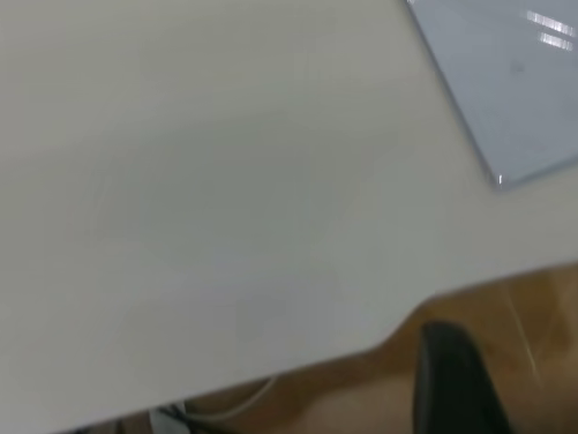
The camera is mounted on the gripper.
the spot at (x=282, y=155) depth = 50 cm
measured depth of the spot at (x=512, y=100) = 51 cm
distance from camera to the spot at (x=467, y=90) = 51 cm
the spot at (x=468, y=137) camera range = 50 cm
